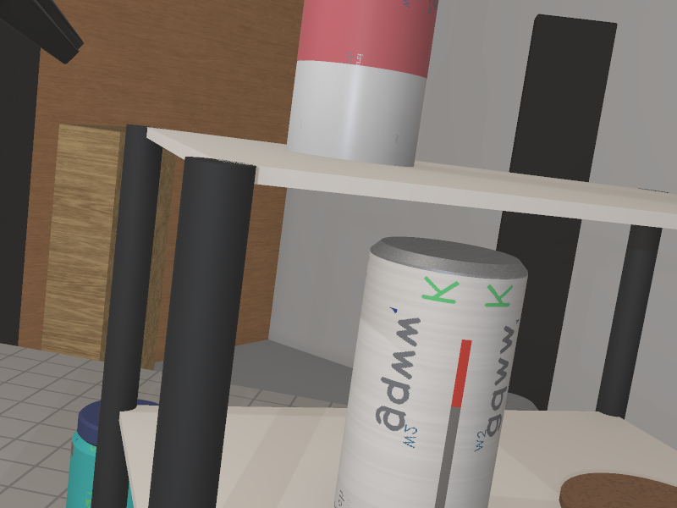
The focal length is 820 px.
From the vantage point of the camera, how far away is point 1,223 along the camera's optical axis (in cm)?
227.2

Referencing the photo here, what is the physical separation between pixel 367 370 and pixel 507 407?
0.311m

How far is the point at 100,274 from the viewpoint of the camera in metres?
2.446

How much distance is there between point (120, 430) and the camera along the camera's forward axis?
17.40 inches

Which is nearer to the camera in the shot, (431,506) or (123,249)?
(431,506)

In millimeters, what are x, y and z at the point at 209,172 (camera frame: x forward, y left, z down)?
(214, 34, -21)

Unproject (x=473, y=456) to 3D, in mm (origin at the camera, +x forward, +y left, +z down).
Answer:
(326, -54, 81)

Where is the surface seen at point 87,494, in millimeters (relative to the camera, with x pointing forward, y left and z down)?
(577, 178, 170)

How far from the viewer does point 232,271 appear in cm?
22.2

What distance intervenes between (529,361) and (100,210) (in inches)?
59.77

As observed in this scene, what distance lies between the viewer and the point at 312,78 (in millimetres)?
353

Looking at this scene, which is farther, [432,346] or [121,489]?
[121,489]

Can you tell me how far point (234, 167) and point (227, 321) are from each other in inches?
1.67

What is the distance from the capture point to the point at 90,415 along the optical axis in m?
0.593

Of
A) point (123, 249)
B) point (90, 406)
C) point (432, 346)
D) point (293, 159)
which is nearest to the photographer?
point (293, 159)

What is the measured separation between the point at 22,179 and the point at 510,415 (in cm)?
211.6

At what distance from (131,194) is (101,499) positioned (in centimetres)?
16.9

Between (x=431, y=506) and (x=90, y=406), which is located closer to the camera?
(x=431, y=506)

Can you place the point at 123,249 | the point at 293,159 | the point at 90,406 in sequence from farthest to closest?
the point at 90,406
the point at 123,249
the point at 293,159

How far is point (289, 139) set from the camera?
0.369 m

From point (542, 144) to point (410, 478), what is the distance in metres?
2.539

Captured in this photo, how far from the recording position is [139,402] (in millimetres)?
630

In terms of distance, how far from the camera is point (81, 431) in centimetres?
58.2
